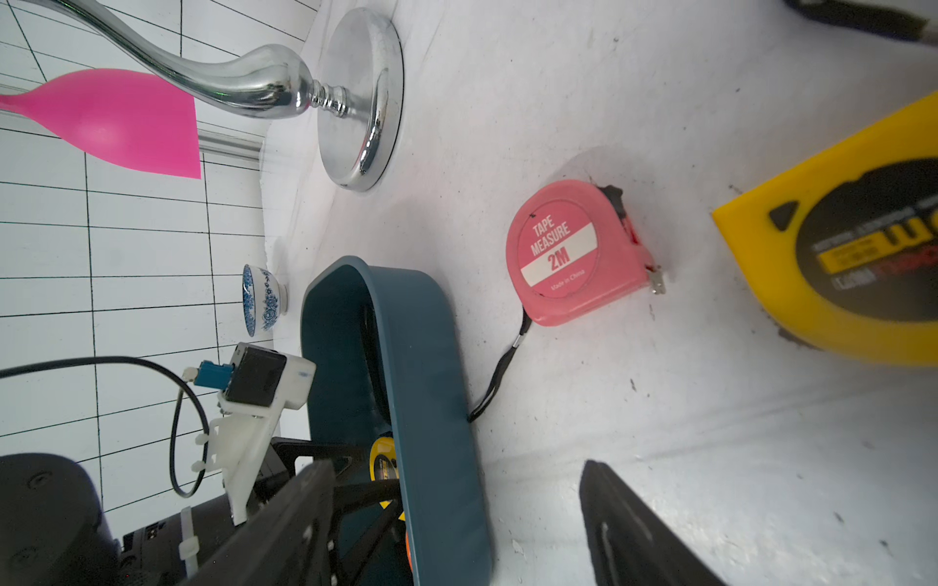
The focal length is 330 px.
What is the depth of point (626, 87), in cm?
14.4
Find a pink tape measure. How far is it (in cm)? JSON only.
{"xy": [581, 261], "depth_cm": 14.2}
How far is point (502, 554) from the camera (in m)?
0.21
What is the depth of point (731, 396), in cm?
12.1
